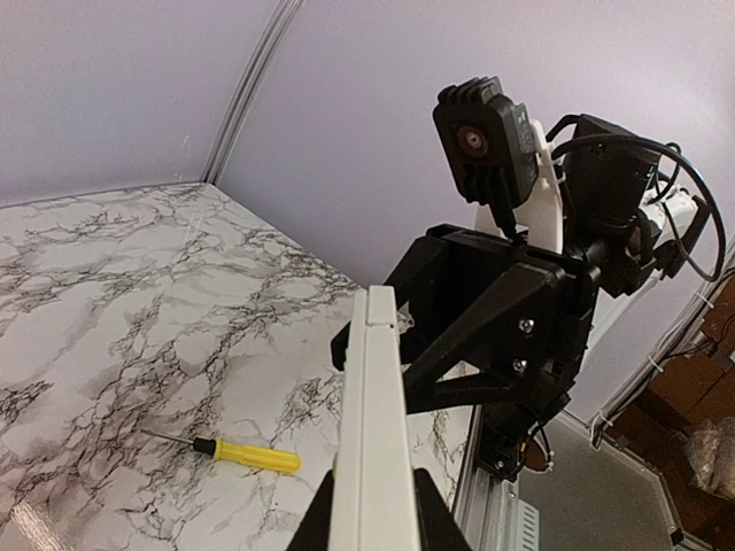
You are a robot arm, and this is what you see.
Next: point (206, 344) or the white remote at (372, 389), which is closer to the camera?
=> white remote at (372, 389)
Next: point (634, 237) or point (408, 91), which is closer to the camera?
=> point (634, 237)
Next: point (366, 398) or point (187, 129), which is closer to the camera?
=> point (366, 398)
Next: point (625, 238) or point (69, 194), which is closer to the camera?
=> point (625, 238)
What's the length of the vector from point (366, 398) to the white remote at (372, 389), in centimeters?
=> 0.4
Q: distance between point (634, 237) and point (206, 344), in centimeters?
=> 43.3
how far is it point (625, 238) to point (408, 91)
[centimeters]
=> 54.9
